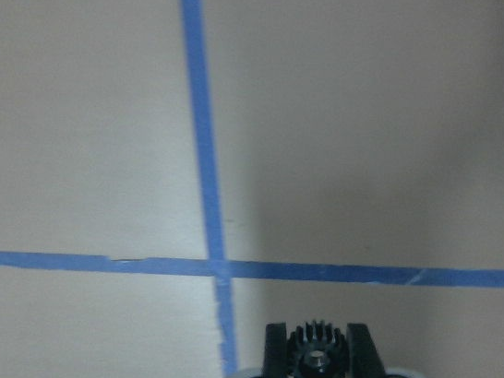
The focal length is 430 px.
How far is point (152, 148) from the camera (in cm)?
22.1
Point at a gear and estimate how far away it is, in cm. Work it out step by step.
Location: (316, 348)
Edges: (288, 355), (347, 355)
Size in the image = 347 − 288 = 59 px
Physical size ≈ 1.9 cm
Distance from the camera = focal length × physical size / size in the image = 430 × 1.9 / 59 = 13.8 cm
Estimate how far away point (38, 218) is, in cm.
23.9
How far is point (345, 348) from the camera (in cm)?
14.0
